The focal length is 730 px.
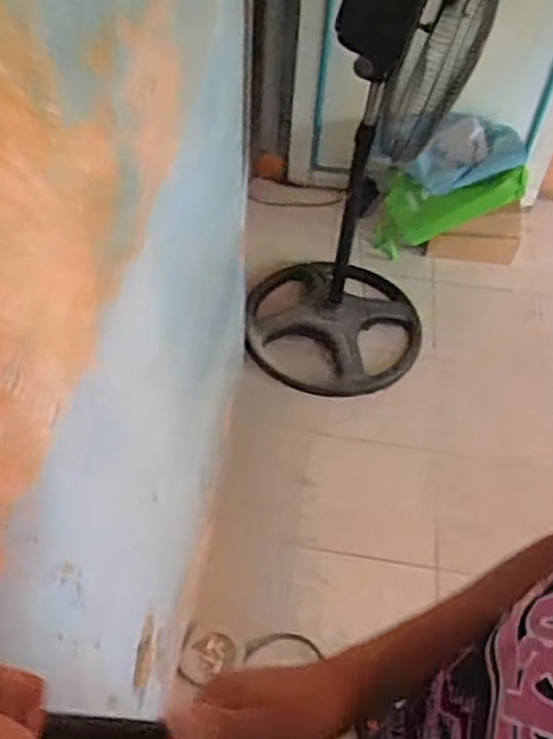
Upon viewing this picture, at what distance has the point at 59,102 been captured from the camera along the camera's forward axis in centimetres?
50.1

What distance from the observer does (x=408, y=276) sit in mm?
2298

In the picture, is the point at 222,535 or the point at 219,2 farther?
the point at 222,535

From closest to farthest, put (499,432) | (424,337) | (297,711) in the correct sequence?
1. (297,711)
2. (499,432)
3. (424,337)

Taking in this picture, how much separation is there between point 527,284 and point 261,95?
3.246ft

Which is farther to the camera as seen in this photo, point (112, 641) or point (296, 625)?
point (296, 625)

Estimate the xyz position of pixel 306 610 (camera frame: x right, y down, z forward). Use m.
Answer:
(0.061, 0.500, 1.535)

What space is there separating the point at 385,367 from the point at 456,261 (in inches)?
19.31

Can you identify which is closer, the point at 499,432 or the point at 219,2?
the point at 219,2

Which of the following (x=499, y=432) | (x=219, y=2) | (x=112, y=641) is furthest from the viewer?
(x=499, y=432)

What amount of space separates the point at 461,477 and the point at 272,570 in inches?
21.66

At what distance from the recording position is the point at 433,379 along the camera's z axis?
6.648ft

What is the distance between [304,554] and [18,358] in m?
1.224

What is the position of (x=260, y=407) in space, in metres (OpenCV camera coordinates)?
(-0.040, 0.095, 1.833)

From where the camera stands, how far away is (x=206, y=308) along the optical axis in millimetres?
1558

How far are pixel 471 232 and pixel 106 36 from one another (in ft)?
6.089

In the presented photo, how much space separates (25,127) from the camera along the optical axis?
1.463ft

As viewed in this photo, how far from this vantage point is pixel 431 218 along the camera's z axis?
2.216m

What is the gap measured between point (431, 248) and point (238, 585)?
4.109 ft

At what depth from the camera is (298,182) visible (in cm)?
265.5

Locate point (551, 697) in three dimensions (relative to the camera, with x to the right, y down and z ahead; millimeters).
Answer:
(103, 123, 282)

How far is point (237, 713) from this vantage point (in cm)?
41.1

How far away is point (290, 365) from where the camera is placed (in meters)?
1.971
